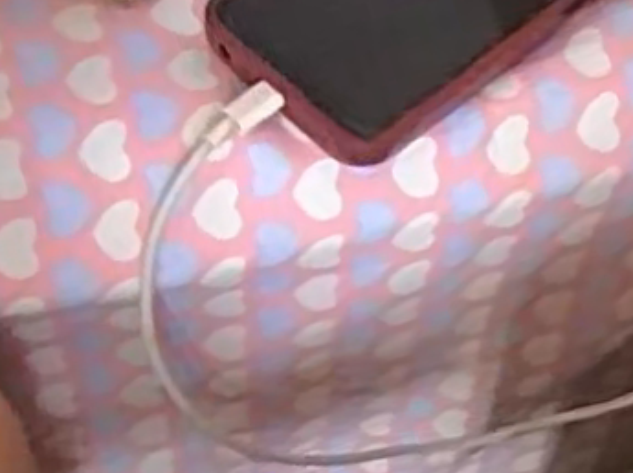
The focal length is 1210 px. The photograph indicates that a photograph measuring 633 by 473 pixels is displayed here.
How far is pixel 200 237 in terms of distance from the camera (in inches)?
14.60

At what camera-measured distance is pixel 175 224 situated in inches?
14.48

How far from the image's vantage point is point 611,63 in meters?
0.39

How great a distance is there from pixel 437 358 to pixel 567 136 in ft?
0.39

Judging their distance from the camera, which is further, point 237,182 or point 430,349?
point 430,349

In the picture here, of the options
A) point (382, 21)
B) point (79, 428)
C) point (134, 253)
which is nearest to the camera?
point (134, 253)

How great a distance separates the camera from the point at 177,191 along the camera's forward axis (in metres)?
0.36

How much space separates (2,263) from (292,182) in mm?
91

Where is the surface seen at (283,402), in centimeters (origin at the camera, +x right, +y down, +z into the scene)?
(-1.3, 6.3, 45.8)

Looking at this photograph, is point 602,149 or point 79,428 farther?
point 79,428

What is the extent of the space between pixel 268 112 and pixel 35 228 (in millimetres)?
78

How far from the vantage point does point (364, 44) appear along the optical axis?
0.50 m

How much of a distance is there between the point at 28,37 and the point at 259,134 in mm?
80

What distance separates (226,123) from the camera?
363 millimetres

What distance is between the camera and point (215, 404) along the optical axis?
44.6cm

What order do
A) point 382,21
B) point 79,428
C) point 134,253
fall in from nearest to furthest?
point 134,253 < point 79,428 < point 382,21

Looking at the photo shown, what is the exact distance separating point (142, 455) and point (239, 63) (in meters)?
0.17

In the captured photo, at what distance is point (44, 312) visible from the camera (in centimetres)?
38.2

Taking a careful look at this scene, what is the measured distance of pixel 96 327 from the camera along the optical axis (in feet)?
1.31

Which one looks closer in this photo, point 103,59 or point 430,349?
point 103,59

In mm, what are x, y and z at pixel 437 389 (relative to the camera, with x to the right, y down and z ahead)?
(49, 62, 491)

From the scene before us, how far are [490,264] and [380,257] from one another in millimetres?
49

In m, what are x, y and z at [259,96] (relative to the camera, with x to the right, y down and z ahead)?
(-0.017, -0.042, 0.365)
